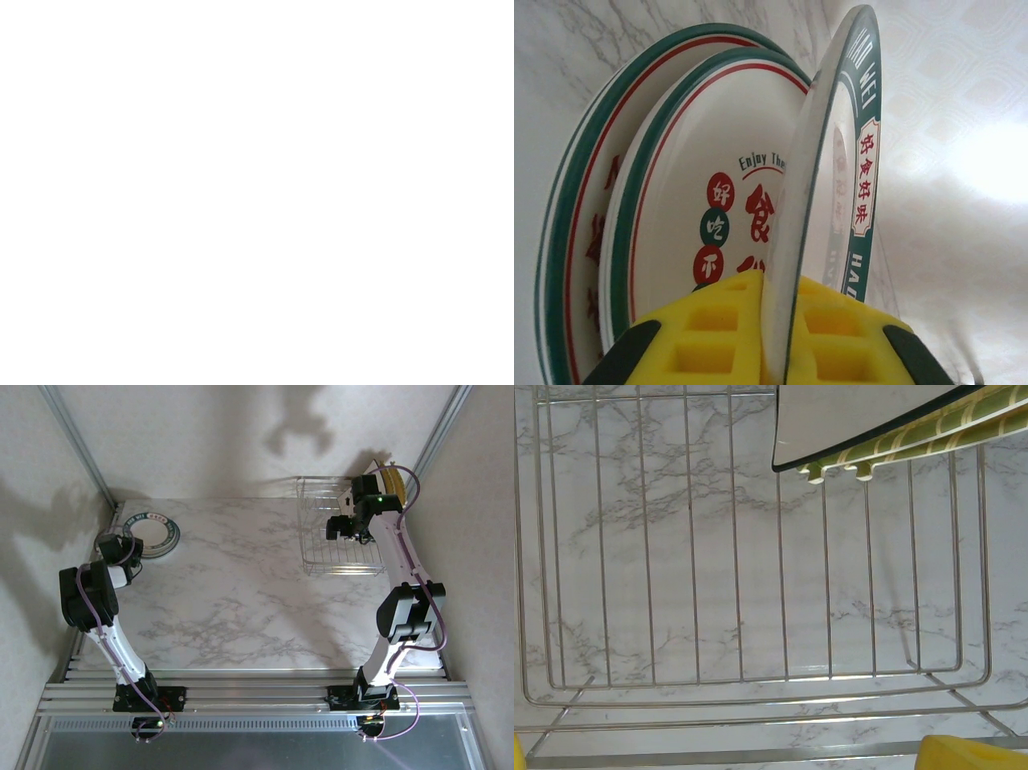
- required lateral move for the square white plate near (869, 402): right
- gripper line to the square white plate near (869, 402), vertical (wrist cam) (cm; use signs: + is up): +8
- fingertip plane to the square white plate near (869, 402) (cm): 15
